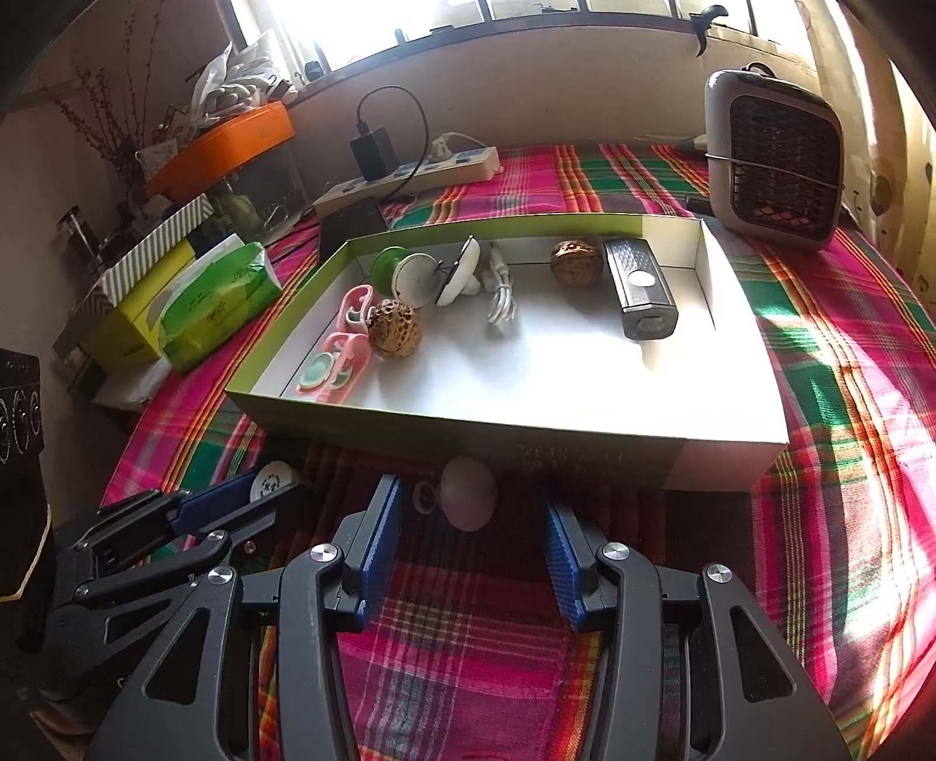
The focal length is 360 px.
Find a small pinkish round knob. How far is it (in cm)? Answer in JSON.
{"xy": [468, 493], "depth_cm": 11.3}
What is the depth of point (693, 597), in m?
0.061
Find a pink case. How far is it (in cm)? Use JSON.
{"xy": [339, 369], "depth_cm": 17.3}
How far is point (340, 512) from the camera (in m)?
0.142
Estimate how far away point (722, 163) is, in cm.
16.4
